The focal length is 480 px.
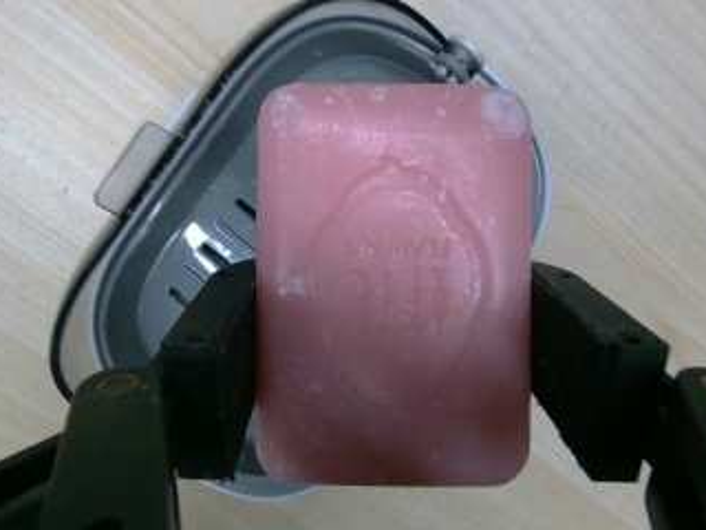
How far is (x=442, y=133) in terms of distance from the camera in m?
0.081

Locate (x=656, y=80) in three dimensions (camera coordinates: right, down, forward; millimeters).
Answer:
(102, -62, 162)

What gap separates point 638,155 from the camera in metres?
0.167

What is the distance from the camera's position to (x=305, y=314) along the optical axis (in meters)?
0.083

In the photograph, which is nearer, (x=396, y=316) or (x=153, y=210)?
(x=396, y=316)

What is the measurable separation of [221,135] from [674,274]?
0.549ft

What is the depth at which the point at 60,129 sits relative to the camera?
0.500 ft

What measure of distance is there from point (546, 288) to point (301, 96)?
0.054m

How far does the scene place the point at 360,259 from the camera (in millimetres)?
82

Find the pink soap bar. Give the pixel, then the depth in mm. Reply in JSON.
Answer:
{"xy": [391, 283], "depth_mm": 82}

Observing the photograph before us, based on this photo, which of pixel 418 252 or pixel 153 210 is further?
pixel 153 210

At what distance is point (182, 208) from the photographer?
0.435ft

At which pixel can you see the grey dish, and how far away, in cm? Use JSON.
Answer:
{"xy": [157, 266], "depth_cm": 13.8}

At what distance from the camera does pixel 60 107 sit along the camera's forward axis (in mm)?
151

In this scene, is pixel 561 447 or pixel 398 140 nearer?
pixel 398 140

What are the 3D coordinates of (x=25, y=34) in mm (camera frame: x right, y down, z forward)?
(-101, -71, 145)

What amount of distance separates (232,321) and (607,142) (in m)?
0.149

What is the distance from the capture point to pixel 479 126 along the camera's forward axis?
8.1cm
